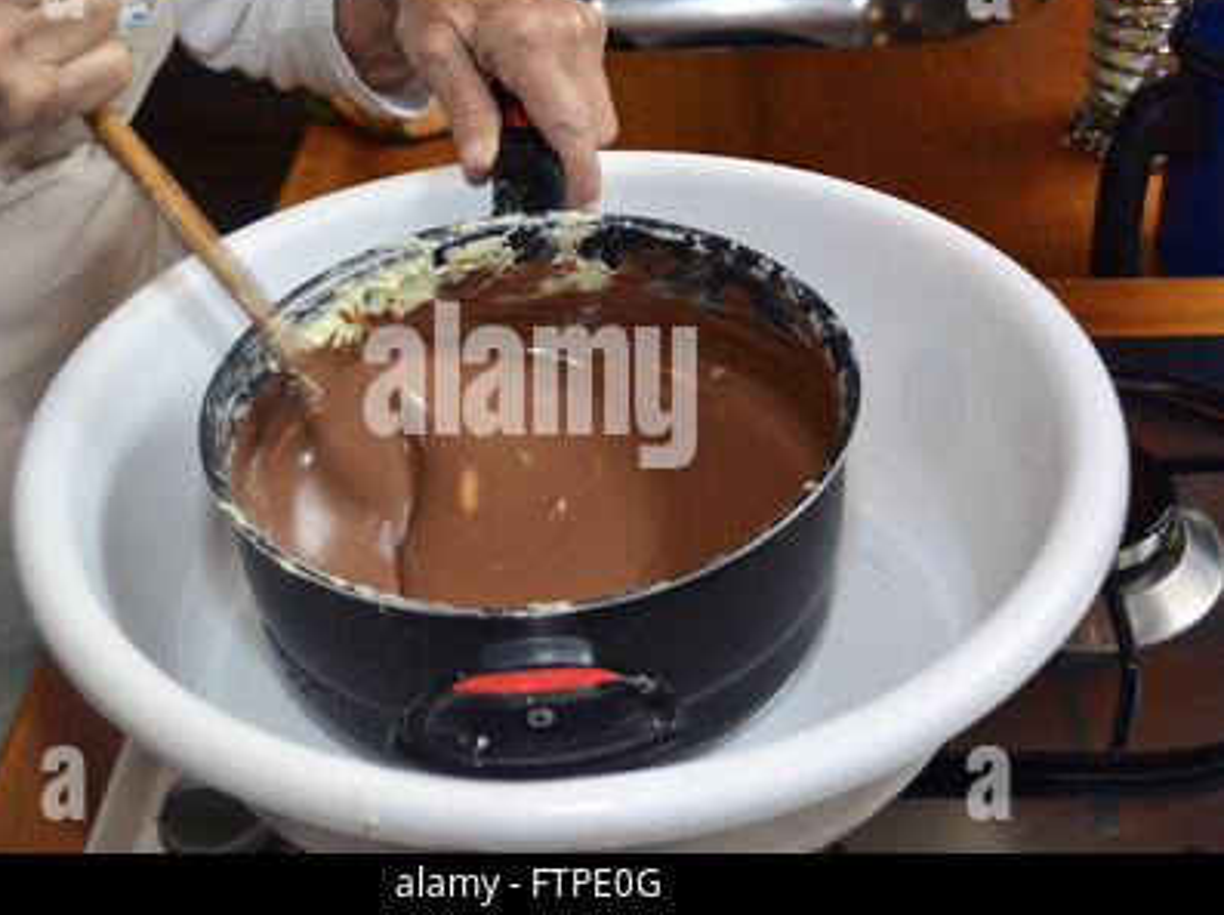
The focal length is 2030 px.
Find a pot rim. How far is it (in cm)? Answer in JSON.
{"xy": [525, 223], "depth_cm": 80.9}
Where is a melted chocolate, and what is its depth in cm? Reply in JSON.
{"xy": [538, 479], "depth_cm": 75.3}
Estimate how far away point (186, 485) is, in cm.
83.1
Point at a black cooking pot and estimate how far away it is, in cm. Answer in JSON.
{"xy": [553, 648], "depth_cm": 64.5}
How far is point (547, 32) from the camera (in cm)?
85.1
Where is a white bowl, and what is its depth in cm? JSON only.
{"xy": [904, 589], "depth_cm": 79.8}
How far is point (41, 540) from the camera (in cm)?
70.8
